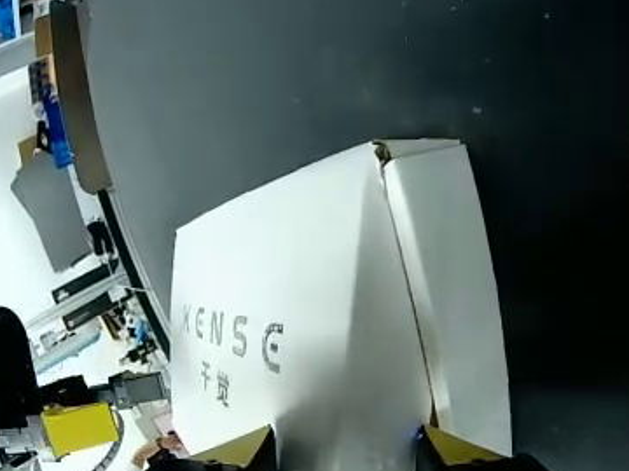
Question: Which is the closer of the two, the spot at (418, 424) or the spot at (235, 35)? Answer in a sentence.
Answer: Measured from the camera, the closer of the spot at (418, 424) and the spot at (235, 35) is the spot at (418, 424).

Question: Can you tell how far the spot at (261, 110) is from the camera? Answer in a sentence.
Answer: From the lens, the spot at (261, 110) is about 7 in away.

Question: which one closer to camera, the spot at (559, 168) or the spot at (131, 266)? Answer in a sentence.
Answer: Of the spot at (559, 168) and the spot at (131, 266), the one in front from the camera's view is the spot at (559, 168).

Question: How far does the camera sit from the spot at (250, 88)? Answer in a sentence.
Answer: From the viewpoint of this photo, the spot at (250, 88) is 8 in away.

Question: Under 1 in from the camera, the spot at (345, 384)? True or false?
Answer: False.

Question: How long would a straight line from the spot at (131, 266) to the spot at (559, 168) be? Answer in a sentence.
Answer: The straight-line distance between the spot at (131, 266) and the spot at (559, 168) is 55 in.

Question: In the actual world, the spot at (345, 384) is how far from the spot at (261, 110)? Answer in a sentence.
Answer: A string stretched from the spot at (345, 384) to the spot at (261, 110) would measure 6 in.

